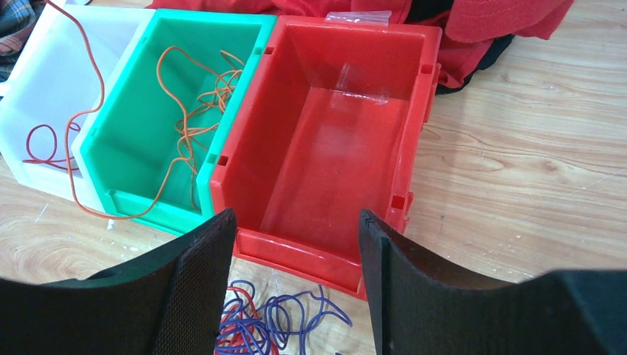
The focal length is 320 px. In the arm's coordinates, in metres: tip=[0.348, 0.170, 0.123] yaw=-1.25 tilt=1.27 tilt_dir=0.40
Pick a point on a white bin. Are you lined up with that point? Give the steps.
White bin: pixel (55, 90)
Going straight down, the gripper lands at: (326, 245)
Error right in the image ≈ -0.271 m
Error up in the image ≈ 0.159 m
Image right, in the arm's axes = (cos(yaw), sin(yaw)) = (cos(-1.25), sin(-1.25)) = (0.315, -0.949)
Image up, in the arm's axes = (-sin(yaw), cos(yaw)) = (0.949, 0.315)
Move = error right × image right + error up × image up = -0.271 × (0.315, -0.949) + 0.159 × (0.949, 0.315) = (0.066, 0.307) m
Target = tip + move = (0.348, 0.170) + (0.066, 0.307) = (0.414, 0.477) m
Distance to move = √(0.066² + 0.307²) = 0.314 m
Lined up (within 0.02 m)? 0.314 ≥ 0.02, so no
